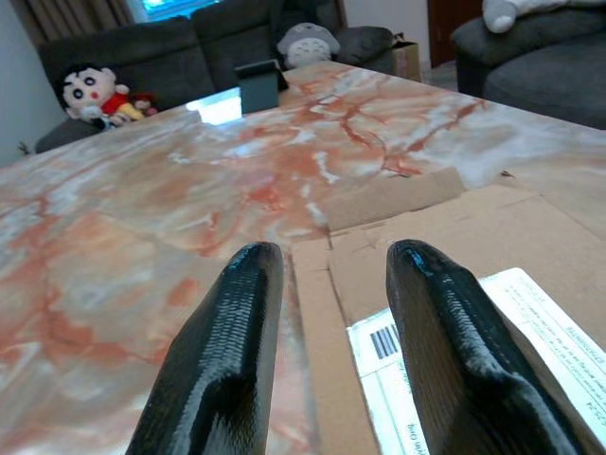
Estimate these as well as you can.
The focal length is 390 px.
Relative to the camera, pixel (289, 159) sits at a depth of 42.1 cm.
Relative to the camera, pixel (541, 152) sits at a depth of 30.9 cm.
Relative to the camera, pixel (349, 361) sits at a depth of 18.8 cm.
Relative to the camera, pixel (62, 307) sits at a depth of 29.1 cm.
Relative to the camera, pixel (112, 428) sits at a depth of 19.2 cm.
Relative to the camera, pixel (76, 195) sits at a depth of 49.9 cm.
